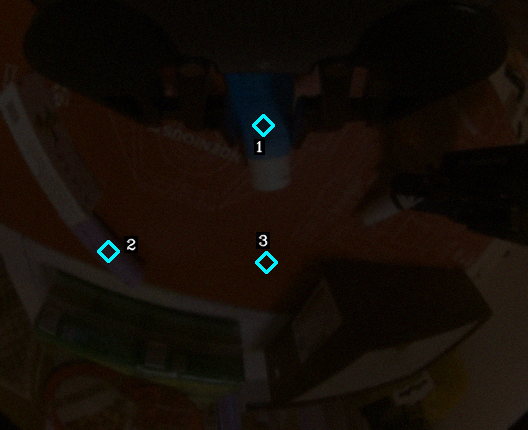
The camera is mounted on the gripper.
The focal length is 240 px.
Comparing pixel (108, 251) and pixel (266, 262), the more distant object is pixel (266, 262).
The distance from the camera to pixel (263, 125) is 12 cm.
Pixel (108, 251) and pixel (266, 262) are 16 cm apart.
